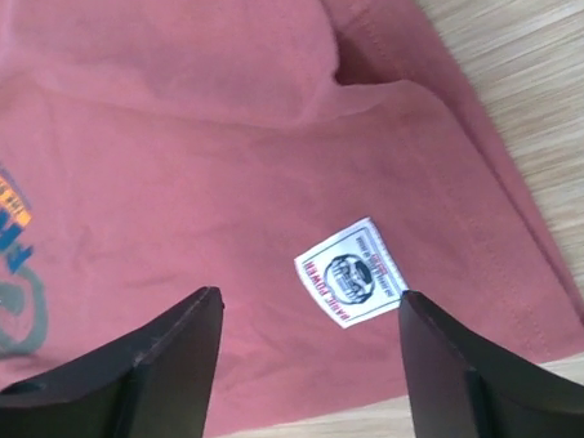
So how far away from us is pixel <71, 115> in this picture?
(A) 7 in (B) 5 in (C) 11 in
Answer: (C)
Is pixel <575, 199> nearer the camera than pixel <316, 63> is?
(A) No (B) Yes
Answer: (B)
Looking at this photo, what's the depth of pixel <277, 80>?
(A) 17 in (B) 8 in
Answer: (B)
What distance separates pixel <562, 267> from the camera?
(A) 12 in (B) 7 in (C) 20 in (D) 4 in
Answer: (B)
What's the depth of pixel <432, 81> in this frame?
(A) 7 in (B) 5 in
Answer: (A)
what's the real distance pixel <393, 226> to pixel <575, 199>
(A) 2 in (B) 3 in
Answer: (B)
